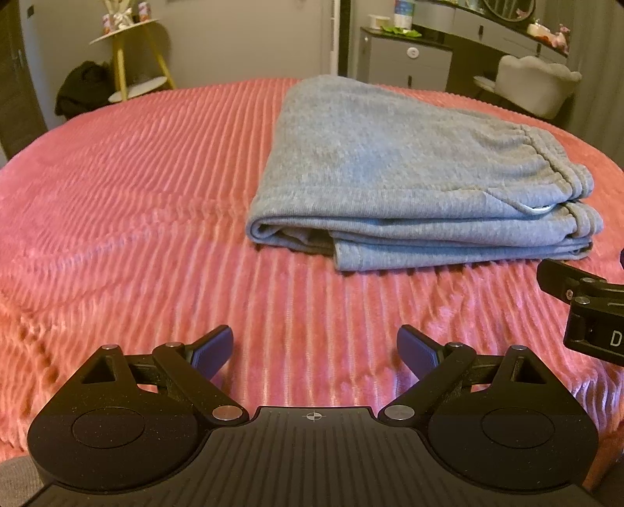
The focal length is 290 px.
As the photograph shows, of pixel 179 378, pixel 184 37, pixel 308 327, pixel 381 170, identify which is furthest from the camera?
pixel 184 37

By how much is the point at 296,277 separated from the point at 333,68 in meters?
1.43

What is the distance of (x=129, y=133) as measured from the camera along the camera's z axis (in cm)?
34.8

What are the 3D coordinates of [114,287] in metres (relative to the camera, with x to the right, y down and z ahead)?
(-0.155, 0.021, 0.186)

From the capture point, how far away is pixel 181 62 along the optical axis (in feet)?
4.54

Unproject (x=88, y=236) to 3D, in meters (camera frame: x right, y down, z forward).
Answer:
(-0.220, -0.023, 0.219)

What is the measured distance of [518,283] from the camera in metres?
0.19

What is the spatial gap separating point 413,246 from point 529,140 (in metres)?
0.21

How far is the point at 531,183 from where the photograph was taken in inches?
7.78

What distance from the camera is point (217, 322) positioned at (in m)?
0.17

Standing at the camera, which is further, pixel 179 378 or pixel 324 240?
pixel 324 240

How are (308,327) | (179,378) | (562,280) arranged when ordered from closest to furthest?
1. (179,378)
2. (562,280)
3. (308,327)

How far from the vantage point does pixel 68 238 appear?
215 millimetres

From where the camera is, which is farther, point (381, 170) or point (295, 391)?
point (381, 170)

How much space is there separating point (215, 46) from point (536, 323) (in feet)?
6.34

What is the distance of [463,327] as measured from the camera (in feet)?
0.56

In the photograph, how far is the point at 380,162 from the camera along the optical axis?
22.0 centimetres

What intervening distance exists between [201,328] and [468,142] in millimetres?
289

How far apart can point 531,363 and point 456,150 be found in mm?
229

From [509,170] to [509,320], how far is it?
0.440 ft

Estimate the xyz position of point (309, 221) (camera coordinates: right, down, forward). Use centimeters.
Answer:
(-0.4, -2.5, 18.3)

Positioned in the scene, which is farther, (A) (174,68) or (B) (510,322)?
(A) (174,68)

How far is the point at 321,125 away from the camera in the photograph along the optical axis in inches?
9.49
